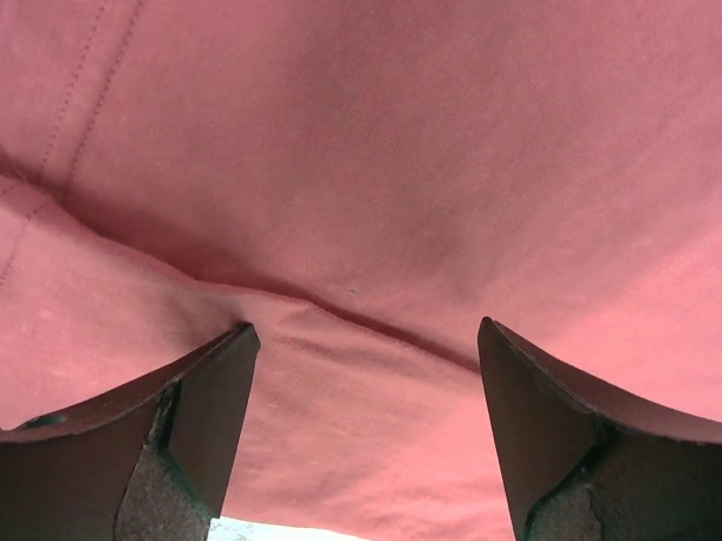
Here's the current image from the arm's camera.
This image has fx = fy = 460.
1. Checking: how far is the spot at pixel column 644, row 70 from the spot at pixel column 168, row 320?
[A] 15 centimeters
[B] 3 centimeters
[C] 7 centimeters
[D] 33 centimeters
A
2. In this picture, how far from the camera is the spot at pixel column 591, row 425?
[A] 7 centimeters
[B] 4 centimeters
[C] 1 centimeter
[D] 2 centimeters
A
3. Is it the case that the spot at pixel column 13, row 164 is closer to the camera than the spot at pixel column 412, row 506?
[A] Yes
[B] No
A
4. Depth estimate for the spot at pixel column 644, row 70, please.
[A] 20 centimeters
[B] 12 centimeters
B
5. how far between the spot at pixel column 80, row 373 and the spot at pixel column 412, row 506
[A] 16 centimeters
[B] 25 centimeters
A
